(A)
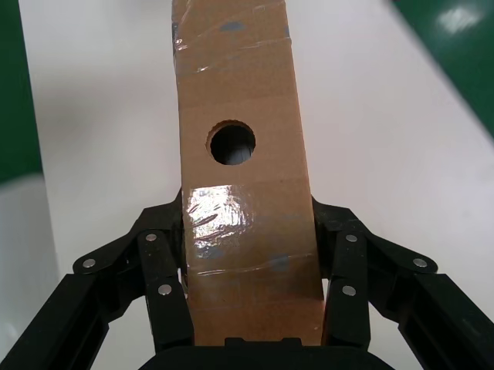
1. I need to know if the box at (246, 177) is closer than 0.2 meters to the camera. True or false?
true
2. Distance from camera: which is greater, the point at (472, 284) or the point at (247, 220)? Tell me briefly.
The point at (472, 284) is farther.
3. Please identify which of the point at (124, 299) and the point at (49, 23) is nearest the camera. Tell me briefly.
The point at (124, 299) is nearer.
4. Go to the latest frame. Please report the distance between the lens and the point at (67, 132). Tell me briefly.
The camera is 0.494 meters from the point at (67, 132).
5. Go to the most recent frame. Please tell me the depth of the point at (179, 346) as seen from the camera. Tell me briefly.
Roughly 0.077 meters.
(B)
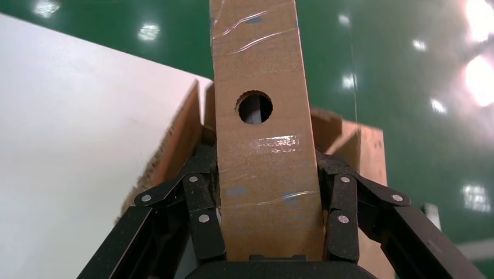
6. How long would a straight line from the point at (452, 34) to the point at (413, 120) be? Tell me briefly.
Looks like 0.769 meters.
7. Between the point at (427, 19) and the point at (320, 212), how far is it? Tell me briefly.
Approximately 2.332 meters.
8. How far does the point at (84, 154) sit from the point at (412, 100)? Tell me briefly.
Around 1.953 meters.
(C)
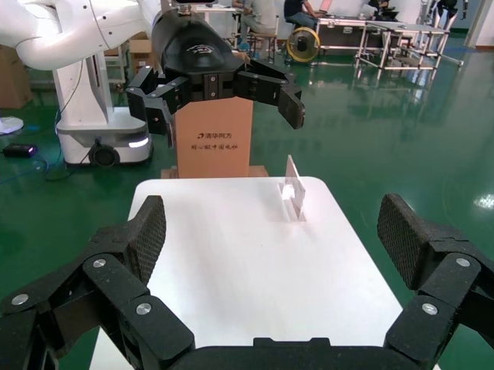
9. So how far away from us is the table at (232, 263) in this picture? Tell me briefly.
The depth is 0.782 meters.
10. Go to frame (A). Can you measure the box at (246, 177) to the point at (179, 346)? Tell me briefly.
I get 0.072 meters.
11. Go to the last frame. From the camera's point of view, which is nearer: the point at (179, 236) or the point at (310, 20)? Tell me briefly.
the point at (179, 236)
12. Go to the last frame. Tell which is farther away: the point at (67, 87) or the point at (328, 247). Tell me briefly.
The point at (67, 87), I'd say.
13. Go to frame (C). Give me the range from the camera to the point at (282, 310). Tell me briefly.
It's about 0.668 meters away.
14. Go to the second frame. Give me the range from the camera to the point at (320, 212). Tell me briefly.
The point at (320, 212) sits about 0.123 meters away.
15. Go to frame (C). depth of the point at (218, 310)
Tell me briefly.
Roughly 0.671 meters.
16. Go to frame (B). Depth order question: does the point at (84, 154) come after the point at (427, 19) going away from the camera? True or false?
false
